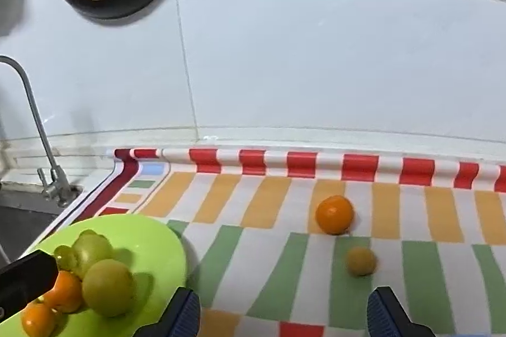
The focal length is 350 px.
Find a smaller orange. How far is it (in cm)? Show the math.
Position in the image: (335, 210)
Endpoints: (315, 214), (354, 214)
Size in the image = 354 - 315 = 39 px
Real size ≈ 4.0 cm
Distance from the camera = focal length · real size / size in the image = 350 · 4.0 / 39 = 35.9 cm
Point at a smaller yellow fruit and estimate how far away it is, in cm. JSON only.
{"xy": [360, 258], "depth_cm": 30.0}
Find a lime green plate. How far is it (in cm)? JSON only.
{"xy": [146, 245], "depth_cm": 34.1}
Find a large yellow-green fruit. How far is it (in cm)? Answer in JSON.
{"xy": [109, 285], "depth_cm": 25.3}
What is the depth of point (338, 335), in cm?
25.5
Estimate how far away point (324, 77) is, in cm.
39.8
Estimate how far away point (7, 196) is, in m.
0.52
